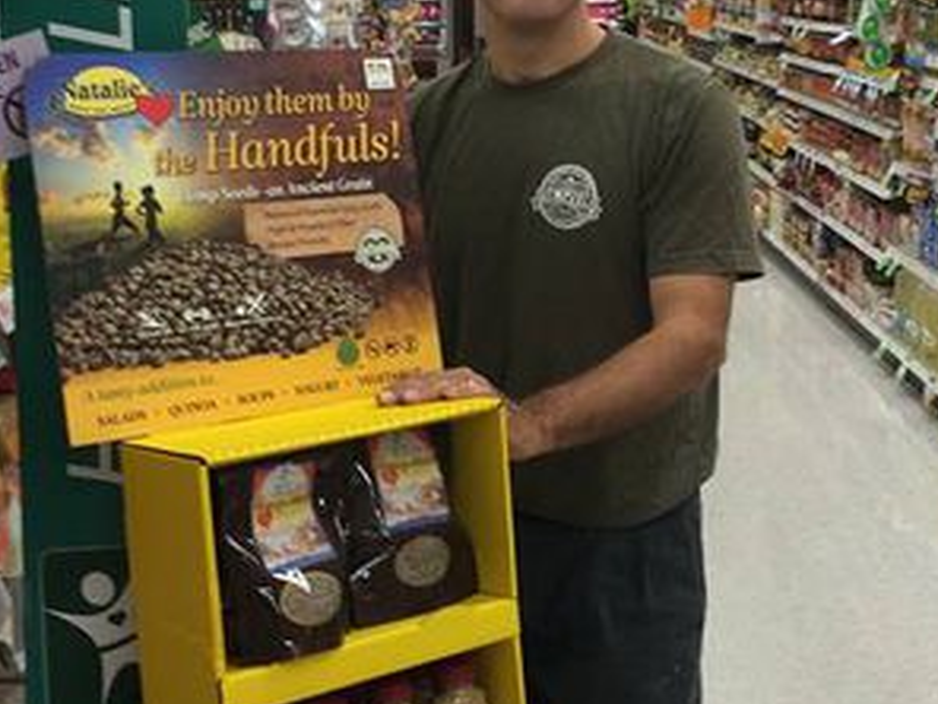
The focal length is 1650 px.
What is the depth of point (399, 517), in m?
1.69
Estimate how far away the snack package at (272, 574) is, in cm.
157.7
